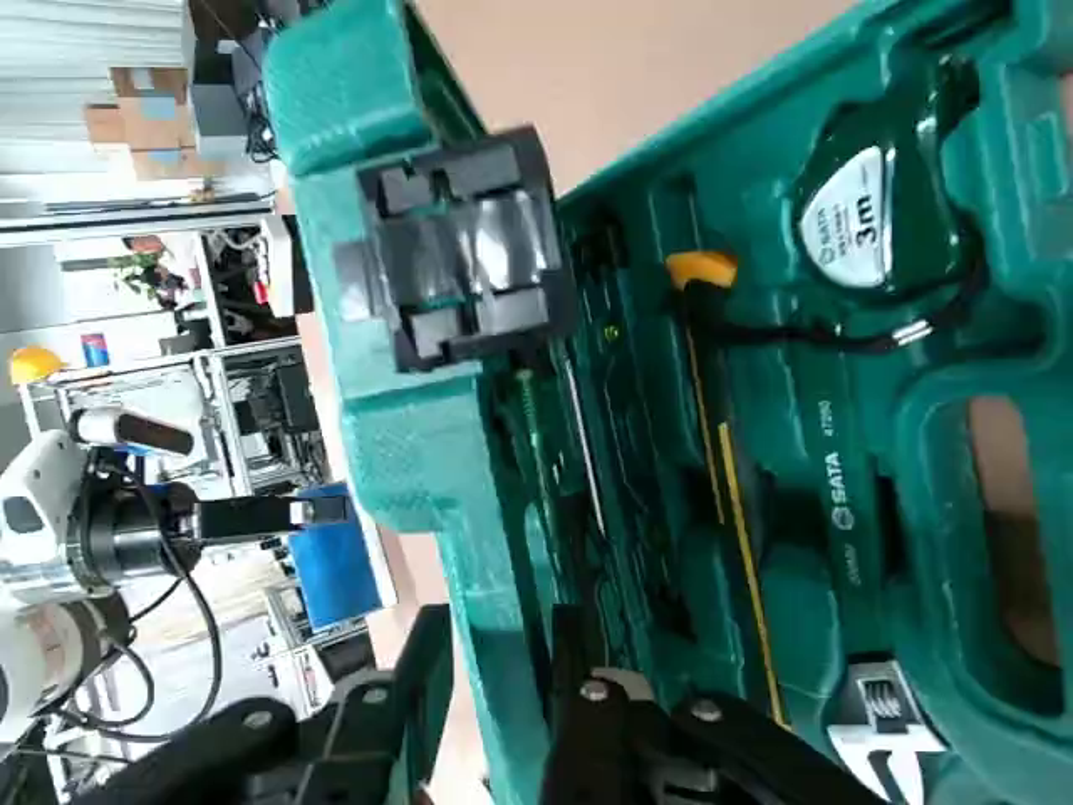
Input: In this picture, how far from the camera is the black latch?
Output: 12.3 centimetres.
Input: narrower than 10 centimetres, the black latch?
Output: Yes.
